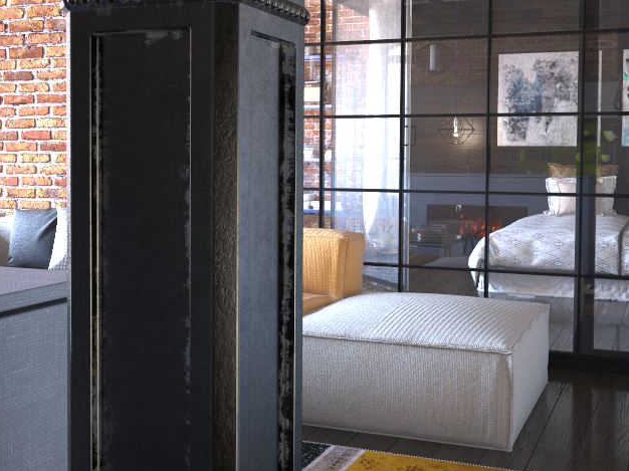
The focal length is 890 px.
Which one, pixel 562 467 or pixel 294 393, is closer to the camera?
pixel 294 393

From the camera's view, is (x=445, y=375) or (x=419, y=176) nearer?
(x=445, y=375)

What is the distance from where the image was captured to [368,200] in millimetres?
4523

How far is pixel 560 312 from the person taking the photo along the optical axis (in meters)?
4.22

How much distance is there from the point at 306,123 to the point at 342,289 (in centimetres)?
102

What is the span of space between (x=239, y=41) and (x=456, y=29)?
12.5 ft

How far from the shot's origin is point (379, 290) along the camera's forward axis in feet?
14.9

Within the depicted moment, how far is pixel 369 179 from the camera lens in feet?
14.8

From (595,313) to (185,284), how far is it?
378 centimetres

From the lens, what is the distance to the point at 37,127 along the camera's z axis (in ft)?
16.4

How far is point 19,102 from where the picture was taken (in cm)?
503

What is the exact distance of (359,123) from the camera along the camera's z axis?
4505 mm

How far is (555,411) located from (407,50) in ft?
6.16

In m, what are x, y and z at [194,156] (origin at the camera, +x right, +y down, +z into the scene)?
(-0.09, -0.06, 0.64)

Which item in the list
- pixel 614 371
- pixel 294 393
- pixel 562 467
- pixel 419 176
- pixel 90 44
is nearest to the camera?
pixel 90 44

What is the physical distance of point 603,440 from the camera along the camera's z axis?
317cm

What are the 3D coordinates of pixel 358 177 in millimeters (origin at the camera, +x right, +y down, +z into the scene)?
(222, -298, 4532)

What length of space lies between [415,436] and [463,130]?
1.72 m

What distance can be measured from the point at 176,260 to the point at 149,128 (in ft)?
0.33

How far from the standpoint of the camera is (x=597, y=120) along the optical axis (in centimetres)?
409

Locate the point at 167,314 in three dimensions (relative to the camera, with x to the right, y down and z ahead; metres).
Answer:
(-0.11, 0.06, 0.67)

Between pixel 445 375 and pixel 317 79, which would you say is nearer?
pixel 445 375

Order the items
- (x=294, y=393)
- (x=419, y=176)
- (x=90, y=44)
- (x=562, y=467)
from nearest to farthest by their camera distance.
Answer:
1. (x=90, y=44)
2. (x=294, y=393)
3. (x=562, y=467)
4. (x=419, y=176)
